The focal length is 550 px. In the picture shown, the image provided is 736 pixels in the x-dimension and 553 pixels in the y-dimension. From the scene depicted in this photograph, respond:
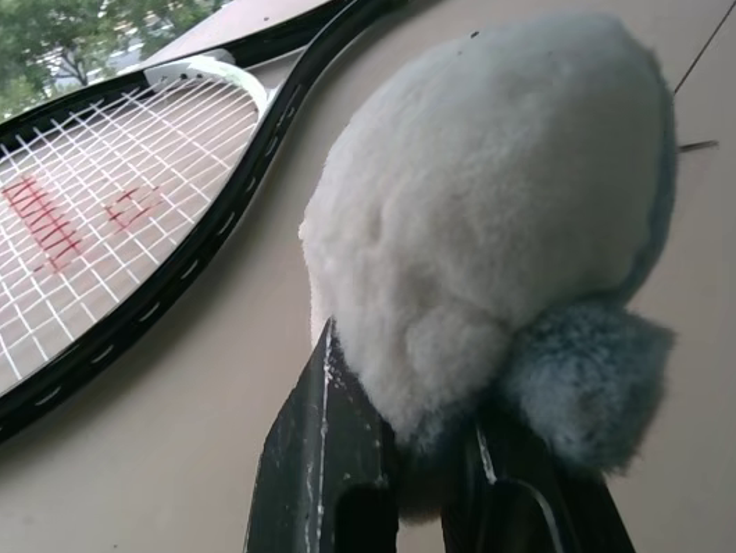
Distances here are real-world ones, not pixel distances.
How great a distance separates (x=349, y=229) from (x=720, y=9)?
0.353 metres

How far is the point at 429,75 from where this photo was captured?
74mm

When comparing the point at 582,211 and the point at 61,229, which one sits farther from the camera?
the point at 61,229

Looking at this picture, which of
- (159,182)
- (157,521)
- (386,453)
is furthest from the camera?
(159,182)

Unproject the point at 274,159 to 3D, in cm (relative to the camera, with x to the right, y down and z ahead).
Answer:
(-5.6, -7.0, 33.0)

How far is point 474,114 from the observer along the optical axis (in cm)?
6.8

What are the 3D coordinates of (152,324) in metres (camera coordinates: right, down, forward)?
(-0.101, 0.023, 0.254)

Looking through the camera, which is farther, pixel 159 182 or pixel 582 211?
pixel 159 182

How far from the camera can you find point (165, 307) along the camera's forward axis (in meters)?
0.256

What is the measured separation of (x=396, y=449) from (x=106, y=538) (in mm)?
175

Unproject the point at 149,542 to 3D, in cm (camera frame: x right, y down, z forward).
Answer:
(-7.6, 9.2, 18.5)

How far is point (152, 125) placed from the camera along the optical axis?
37.5 centimetres

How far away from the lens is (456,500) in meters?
0.066

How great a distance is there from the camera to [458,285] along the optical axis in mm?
64

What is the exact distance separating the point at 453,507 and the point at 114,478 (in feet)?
0.597

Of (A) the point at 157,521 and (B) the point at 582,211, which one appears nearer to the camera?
(B) the point at 582,211

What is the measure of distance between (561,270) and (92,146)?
384mm

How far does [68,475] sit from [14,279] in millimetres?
126

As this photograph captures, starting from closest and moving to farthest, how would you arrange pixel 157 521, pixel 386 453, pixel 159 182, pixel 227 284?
pixel 386 453
pixel 157 521
pixel 227 284
pixel 159 182

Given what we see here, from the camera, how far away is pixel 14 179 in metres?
0.360

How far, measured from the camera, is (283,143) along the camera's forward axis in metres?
0.340

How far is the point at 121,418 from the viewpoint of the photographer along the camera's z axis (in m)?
0.225
